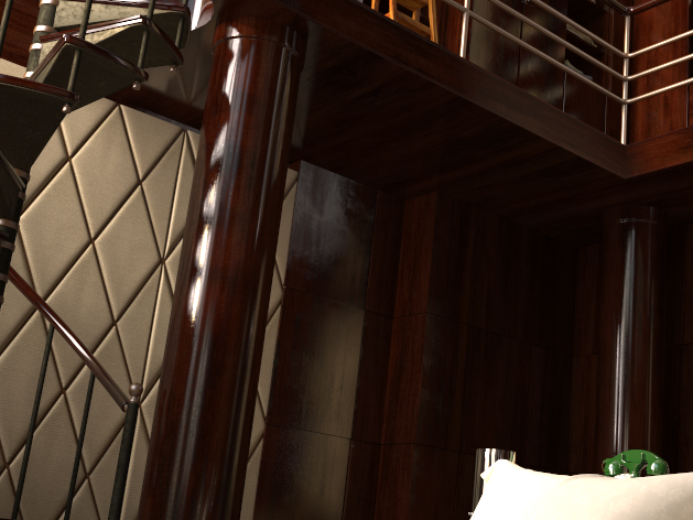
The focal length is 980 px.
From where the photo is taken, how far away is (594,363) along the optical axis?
5.00 meters

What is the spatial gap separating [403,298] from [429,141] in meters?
0.87

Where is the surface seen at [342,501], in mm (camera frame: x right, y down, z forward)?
(-18, 1081, 4364)

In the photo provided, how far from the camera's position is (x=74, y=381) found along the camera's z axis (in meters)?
3.73

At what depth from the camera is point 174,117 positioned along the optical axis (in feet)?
13.9

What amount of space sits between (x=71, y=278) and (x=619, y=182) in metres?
2.38

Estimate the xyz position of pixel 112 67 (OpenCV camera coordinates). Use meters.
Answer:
(-0.69, -0.57, 2.97)

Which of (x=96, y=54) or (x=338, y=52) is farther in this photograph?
(x=338, y=52)

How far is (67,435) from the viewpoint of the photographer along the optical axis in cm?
368

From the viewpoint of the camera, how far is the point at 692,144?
13.3ft

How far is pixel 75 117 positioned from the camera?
154 inches

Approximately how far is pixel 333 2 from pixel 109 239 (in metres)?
1.29

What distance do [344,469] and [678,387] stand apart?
5.36 feet

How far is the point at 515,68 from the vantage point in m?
4.92

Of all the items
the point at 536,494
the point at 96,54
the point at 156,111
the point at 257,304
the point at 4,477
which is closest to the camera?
the point at 536,494

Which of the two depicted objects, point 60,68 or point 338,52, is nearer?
point 60,68

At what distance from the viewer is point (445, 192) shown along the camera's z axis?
4.73 meters

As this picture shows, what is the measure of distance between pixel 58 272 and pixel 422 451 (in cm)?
175

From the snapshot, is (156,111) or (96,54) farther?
(156,111)

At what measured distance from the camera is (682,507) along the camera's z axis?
4.34ft

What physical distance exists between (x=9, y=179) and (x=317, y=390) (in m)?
1.83

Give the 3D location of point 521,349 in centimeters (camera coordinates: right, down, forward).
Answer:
(89, 45, 489)

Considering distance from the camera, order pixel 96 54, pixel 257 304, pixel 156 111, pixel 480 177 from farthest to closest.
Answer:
pixel 480 177 > pixel 156 111 > pixel 257 304 > pixel 96 54
